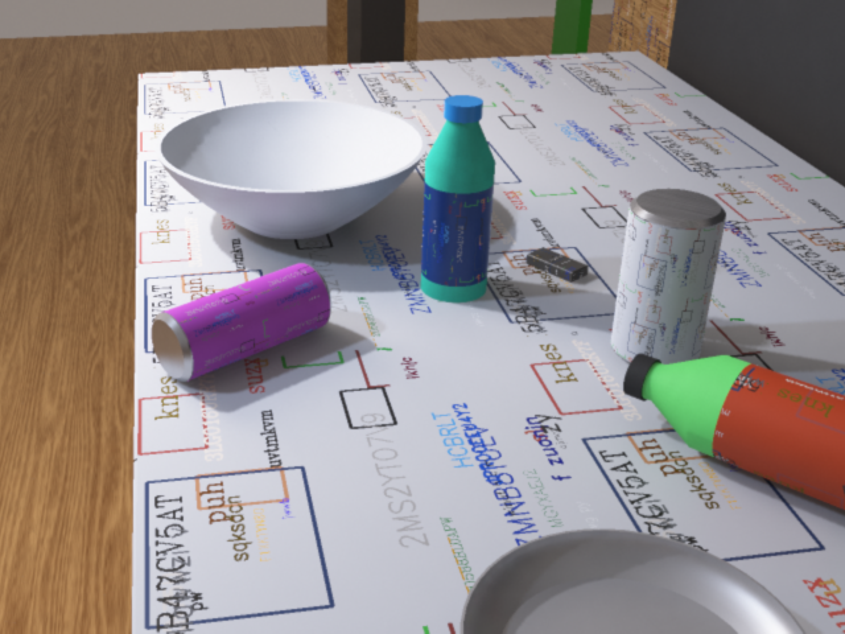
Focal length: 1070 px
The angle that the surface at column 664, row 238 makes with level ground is 90°.
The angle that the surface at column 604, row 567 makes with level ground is 29°.
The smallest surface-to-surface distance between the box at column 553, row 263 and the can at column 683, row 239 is 8.9 centimetres.
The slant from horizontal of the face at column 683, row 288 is 90°.
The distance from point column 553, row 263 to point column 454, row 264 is 10.9 centimetres.
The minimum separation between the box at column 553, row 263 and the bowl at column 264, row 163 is 12.6 centimetres.
